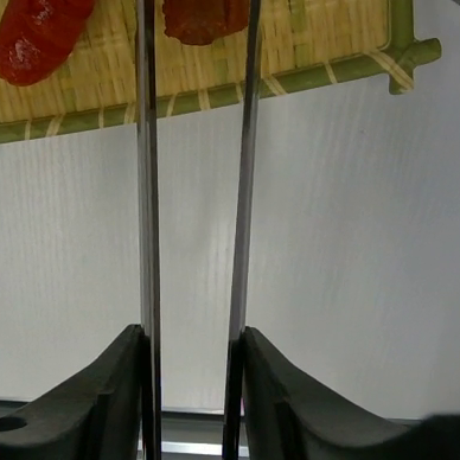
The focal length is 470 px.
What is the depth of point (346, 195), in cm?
22.8
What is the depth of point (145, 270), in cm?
24.7
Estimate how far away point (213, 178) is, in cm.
22.6
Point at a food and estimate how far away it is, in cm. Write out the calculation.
Pixel: (39, 30)
Opposite edges: (4, 14), (73, 44)
Span in pixels = √((73 - 4)² + (44 - 14)²) = 75 px
True span ≈ 2.7 cm
Distance from the camera = focal length · true span / span in pixels = 470 · 2.7 / 75 = 16.9 cm
